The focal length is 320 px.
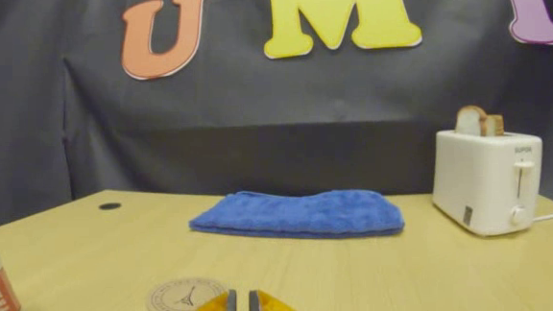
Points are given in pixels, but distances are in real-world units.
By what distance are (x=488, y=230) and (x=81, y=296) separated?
1.763ft

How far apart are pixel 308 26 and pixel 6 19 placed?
1.089 m

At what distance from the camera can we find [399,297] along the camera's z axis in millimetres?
273

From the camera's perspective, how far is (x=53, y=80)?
0.884 meters

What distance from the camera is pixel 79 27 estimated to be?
2.992ft

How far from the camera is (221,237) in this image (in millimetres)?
475

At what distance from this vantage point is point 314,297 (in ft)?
0.965

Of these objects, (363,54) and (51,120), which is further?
(51,120)

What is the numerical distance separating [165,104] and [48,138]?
20.59 inches

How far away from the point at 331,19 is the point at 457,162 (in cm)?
42.8

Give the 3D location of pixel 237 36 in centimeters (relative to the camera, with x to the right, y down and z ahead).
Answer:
(-8.9, -32.8, 70.1)

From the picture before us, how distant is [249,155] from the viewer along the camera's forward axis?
708 mm

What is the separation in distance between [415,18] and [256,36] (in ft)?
1.208

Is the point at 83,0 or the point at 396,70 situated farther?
the point at 83,0

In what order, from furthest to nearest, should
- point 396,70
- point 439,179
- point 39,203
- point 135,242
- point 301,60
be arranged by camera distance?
point 39,203 > point 301,60 > point 396,70 > point 439,179 > point 135,242

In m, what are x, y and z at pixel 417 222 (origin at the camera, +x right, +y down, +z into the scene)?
(0.242, 0.127, 0.480)

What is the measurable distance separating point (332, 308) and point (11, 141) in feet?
3.528

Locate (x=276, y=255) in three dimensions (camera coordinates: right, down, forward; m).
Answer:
(0.002, 0.156, 0.405)

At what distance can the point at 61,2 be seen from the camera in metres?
0.894

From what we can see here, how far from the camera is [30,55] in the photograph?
806 mm

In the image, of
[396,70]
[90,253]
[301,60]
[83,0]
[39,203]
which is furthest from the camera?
[83,0]

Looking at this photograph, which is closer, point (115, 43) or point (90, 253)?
point (90, 253)

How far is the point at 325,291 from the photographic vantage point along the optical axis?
303mm
